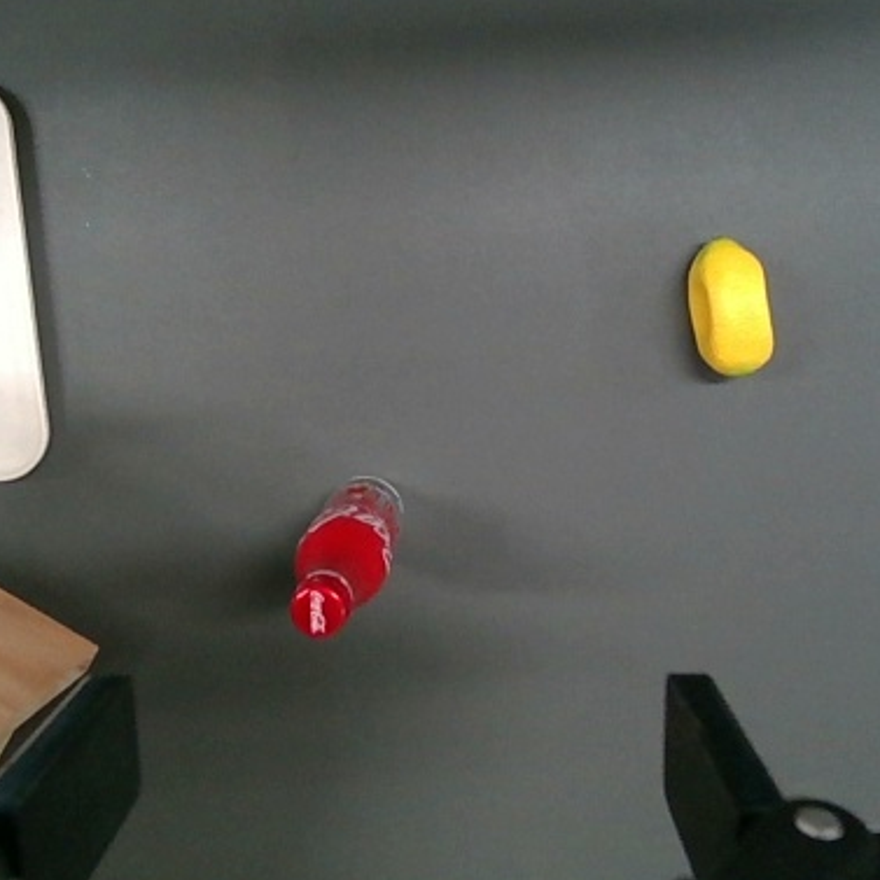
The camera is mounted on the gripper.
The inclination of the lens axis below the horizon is 80 deg.
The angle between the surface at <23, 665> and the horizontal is 89 deg.
